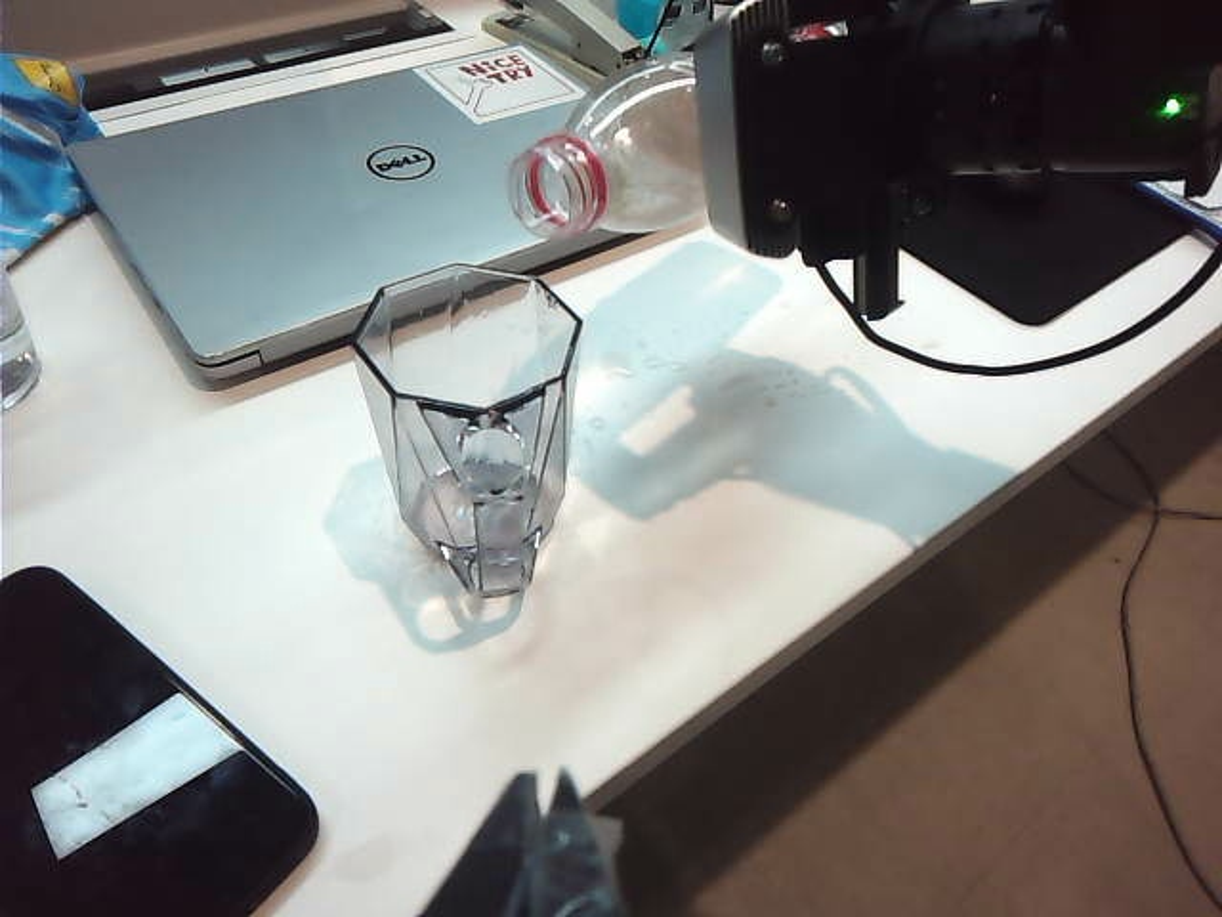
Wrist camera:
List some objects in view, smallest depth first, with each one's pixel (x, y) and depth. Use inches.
1. black smartphone: [123, 791]; 11.1 in
2. clear drinking glass: [464, 371]; 14.0 in
3. silver Dell laptop: [262, 235]; 18.4 in
4. blue plastic bag: [41, 109]; 19.9 in
5. black mouse pad: [1033, 251]; 21.7 in

